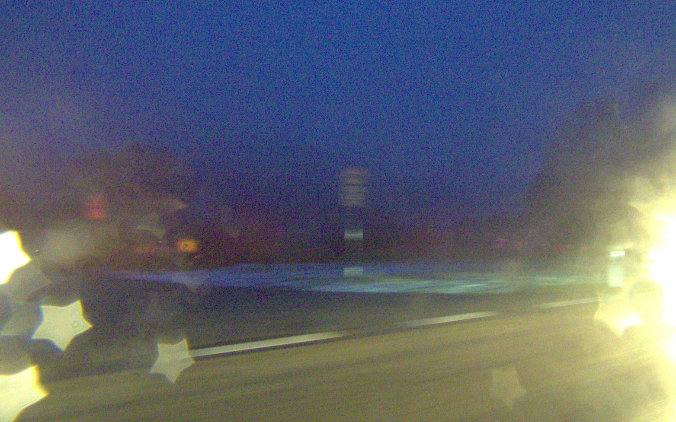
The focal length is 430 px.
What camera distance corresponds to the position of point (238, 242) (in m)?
20.7

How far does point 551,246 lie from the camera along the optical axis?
27483mm

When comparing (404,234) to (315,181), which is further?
(404,234)

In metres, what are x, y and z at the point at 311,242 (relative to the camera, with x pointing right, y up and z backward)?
(-1.32, -1.53, -21.98)

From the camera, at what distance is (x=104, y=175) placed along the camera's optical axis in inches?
900

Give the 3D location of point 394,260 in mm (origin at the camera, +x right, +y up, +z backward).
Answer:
(2683, -2281, -20059)

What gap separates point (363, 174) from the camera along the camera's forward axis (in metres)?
12.3

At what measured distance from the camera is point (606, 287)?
9314 millimetres

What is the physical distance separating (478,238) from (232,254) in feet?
50.2

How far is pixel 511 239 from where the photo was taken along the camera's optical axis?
26.6m

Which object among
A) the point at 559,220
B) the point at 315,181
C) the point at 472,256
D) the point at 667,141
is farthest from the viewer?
the point at 559,220

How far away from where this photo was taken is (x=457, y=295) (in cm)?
934

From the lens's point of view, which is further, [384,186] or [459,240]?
[459,240]

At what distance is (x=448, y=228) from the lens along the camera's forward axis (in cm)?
2614

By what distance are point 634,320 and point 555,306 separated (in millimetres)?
1276

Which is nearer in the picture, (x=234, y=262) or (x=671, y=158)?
(x=234, y=262)

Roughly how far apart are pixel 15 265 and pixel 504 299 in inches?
985

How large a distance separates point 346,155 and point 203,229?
11587 millimetres

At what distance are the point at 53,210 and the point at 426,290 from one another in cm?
2021

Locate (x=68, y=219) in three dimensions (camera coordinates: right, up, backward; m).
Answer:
(-13.27, -0.40, -21.96)

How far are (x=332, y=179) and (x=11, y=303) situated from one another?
25.0ft

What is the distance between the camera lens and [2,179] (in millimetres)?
75983

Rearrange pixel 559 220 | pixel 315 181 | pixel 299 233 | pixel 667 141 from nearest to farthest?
1. pixel 315 181
2. pixel 299 233
3. pixel 667 141
4. pixel 559 220
